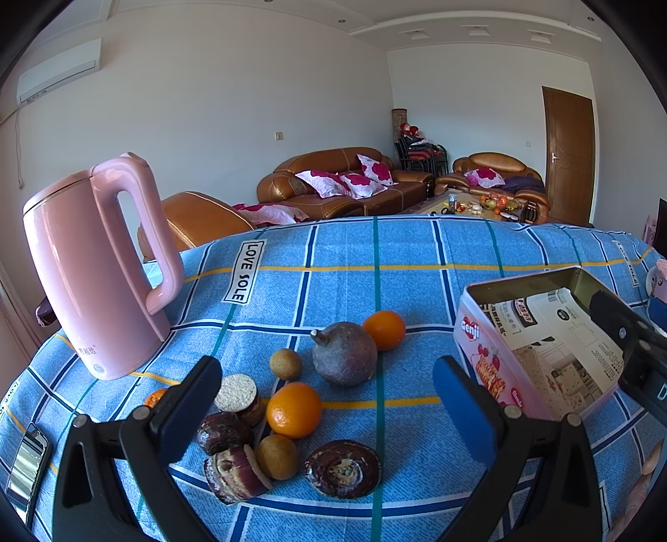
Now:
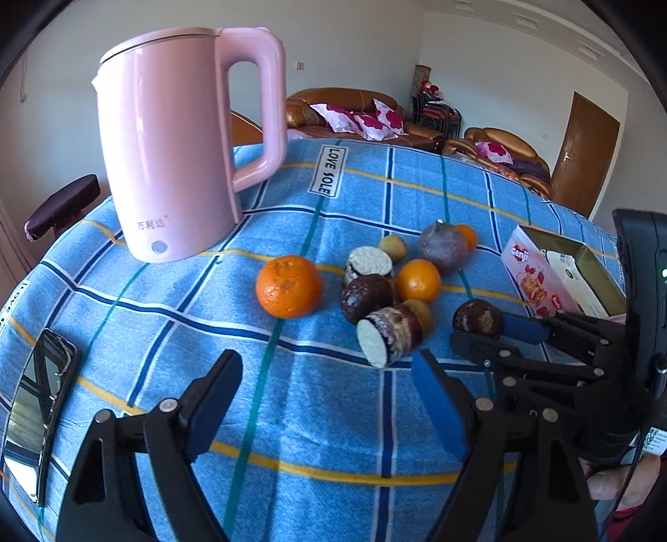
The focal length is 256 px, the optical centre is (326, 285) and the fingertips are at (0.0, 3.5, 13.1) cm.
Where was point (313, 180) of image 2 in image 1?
[229, 286]
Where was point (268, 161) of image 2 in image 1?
[164, 285]
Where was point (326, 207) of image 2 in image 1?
[236, 316]
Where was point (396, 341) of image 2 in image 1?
[224, 488]
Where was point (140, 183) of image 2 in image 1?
[74, 317]
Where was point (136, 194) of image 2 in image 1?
[73, 325]
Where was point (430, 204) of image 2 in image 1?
[356, 286]
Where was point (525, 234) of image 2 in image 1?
[474, 300]
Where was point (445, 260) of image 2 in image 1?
[336, 376]
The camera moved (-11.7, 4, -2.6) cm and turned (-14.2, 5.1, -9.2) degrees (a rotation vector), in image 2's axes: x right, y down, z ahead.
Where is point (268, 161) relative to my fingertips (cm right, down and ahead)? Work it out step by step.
Same point in image 1: (164, 285)
Lens distortion: too large to triangulate
Depth by eye ≈ 22.1 cm
Right of the camera ≈ -5.6 cm
Down from the camera ≈ -11.9 cm
From the fingertips = (right, down, depth) − fingertips = (-5.6, -11.9, 22.1) − (0.0, 3.5, 13.1) = (-5.6, -15.4, 9.0) cm
Between the fingers? no
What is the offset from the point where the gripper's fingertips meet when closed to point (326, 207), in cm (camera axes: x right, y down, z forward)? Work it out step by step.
Same point in image 1: (236, 316)
Lens distortion: small
Without the rotation = (236, 316) rotated by (14.2, -5.1, 9.2) degrees = (210, 235)
Parallax in x = 210 − 326 = -116 px
Pixels from centre = 210 − 326 = -116 px
Depth = (focal length × move right − pixels from centre × move ahead) ÷ parallax = (256 × (-11.7) − (-116) × (-2.6)) ÷ (-116) = (-2995.2 − 301.6) ÷ (-116) = -3296.8 ÷ (-116) = 28.4 cm
Right of the camera ≈ 0.0 cm
Down from the camera ≈ -9.0 cm
From the fingertips = (right, down, depth) − fingertips = (0.0, -9.0, 28.4) − (0.0, 3.5, 13.1) = (0.0, -12.5, 15.3) cm
Between the fingers? no
